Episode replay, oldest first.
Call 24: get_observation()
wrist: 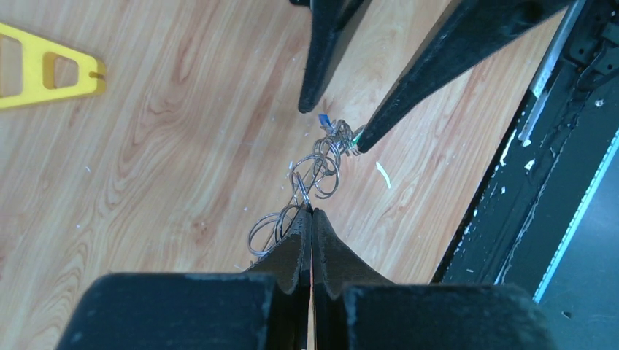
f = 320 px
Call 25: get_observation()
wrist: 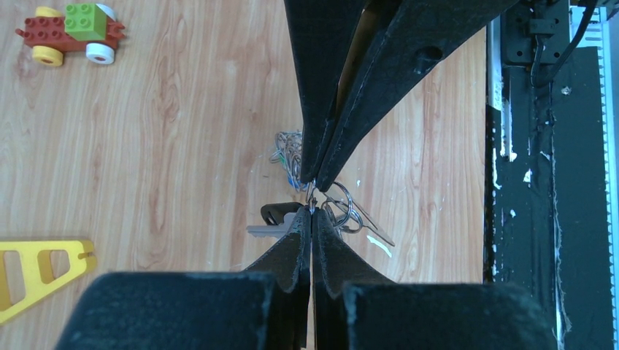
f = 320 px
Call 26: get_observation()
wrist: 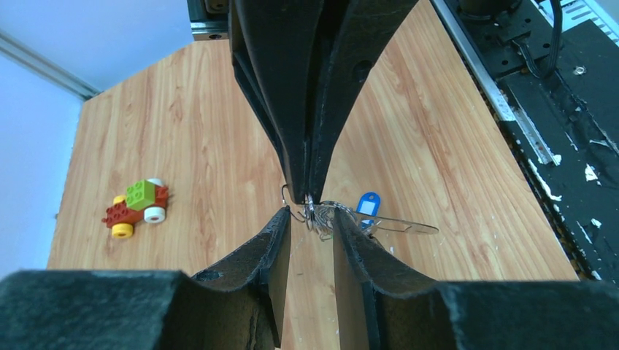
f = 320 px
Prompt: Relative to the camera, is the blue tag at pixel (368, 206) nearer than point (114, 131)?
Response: yes

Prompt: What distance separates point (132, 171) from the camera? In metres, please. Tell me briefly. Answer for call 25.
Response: About 0.364 m from the camera.

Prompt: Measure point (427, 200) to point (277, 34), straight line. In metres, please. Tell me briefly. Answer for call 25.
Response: Somewhere around 0.260 m.

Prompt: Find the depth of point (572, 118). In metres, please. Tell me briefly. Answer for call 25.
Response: Somewhere near 0.345 m.

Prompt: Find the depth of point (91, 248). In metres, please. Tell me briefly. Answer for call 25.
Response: Roughly 0.353 m.

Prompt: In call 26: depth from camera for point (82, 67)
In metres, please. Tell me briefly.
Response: It's about 0.685 m away.

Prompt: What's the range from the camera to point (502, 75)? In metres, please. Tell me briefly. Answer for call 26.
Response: Maybe 0.335 m.

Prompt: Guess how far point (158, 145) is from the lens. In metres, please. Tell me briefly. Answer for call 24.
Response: Looks like 0.343 m.

